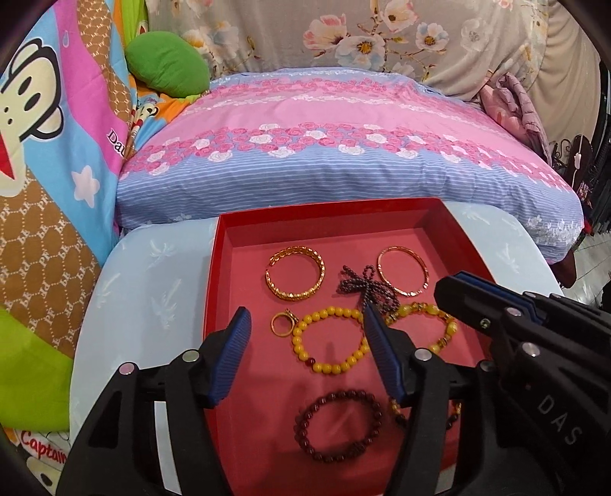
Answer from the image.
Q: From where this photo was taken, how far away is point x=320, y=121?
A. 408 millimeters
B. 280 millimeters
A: A.
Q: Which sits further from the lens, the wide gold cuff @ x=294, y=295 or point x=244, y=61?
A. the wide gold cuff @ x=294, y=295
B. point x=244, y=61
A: B.
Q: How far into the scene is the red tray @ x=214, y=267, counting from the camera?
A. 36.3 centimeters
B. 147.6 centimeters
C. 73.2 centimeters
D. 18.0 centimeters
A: D.
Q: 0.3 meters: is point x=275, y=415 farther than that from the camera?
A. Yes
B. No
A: B.
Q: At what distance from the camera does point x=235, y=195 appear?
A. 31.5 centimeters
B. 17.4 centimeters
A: A.
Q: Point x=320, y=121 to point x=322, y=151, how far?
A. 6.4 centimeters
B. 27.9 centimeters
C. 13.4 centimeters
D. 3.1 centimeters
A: C.
